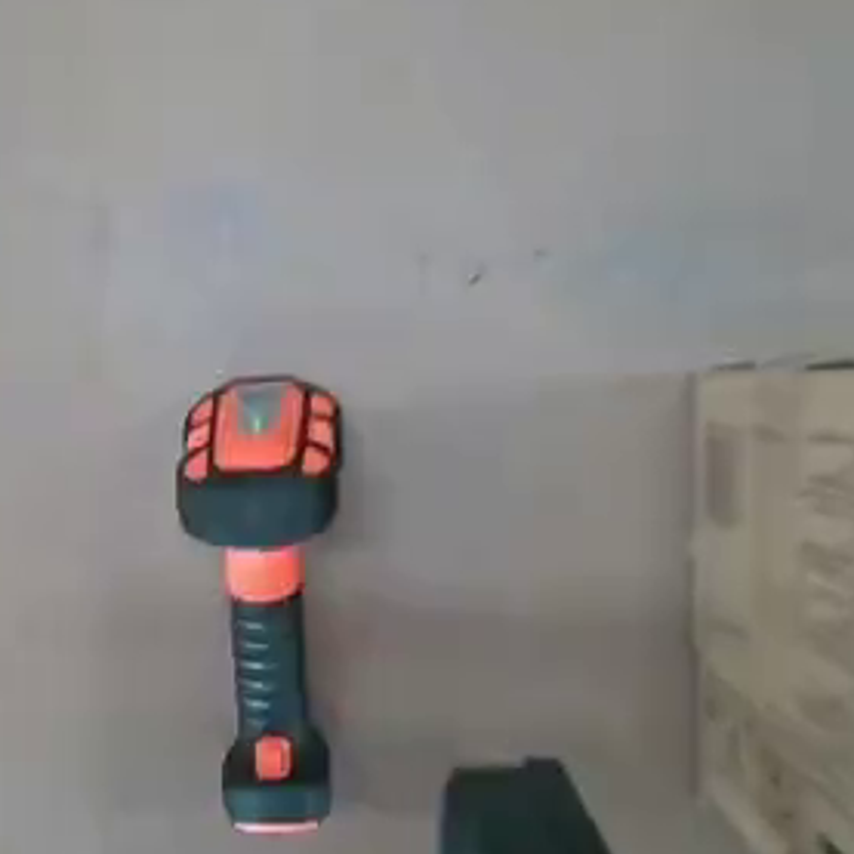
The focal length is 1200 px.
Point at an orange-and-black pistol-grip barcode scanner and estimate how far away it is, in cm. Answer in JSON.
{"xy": [266, 436], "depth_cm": 50.8}
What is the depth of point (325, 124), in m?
0.57
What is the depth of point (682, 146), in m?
0.56
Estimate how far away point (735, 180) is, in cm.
56.2
